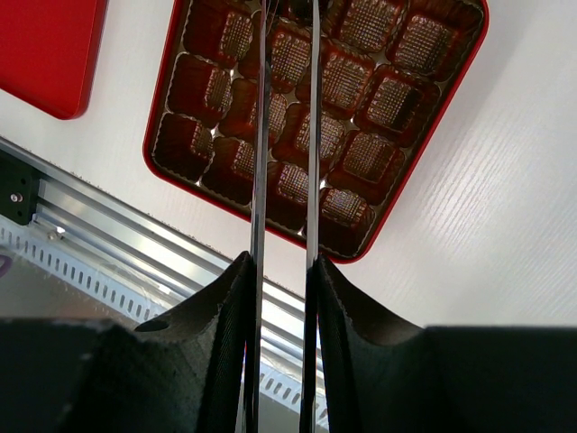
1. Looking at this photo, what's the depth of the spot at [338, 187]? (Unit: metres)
0.269 metres
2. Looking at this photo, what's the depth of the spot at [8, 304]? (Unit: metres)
0.452 metres
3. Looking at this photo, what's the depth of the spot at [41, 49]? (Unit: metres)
0.321 metres
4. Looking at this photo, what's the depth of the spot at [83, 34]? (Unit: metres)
0.305 metres
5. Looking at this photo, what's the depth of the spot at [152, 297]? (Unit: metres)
0.384 metres
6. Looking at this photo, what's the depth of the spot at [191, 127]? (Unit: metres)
0.287 metres
